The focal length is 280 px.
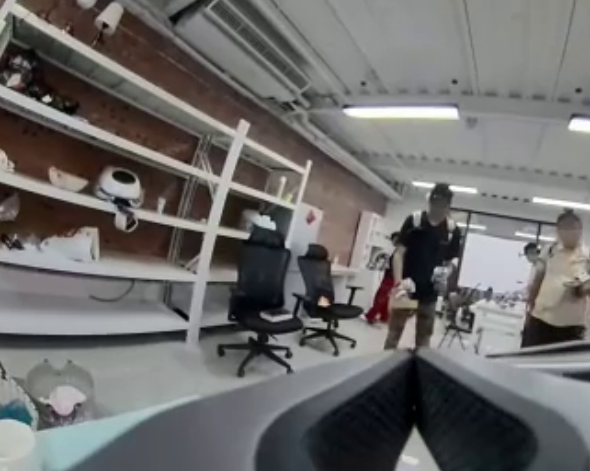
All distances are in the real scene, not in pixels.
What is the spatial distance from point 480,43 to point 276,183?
106.87 inches

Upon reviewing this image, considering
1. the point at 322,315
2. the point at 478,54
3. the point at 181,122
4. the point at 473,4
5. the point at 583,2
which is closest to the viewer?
the point at 583,2

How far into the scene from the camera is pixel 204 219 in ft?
10.02

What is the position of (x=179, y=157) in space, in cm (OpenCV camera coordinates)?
(-114.9, -72.7, 276.2)

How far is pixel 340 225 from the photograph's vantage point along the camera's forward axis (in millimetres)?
5022

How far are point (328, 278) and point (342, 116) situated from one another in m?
2.20

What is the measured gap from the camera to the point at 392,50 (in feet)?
6.56

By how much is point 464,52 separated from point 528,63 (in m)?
0.54

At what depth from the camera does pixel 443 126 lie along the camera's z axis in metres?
2.87

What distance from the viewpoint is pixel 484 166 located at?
347.8 cm

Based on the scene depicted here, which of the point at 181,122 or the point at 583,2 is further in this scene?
the point at 181,122

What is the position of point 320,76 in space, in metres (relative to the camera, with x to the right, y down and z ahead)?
(0.185, -1.729, 2.815)

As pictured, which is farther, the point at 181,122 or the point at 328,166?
the point at 328,166

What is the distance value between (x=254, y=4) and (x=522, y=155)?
3.57 meters

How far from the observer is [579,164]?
2.22m

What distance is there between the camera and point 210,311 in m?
2.92

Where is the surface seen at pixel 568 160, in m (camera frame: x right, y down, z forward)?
(3.387, -0.964, 2.279)

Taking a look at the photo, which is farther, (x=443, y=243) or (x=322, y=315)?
(x=322, y=315)

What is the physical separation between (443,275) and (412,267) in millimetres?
291

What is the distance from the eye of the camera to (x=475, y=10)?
4.003 feet

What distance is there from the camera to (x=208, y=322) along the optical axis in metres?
2.66

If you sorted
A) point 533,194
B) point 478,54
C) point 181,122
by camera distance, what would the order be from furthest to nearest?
point 533,194 > point 181,122 > point 478,54

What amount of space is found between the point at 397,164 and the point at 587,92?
125.50 inches
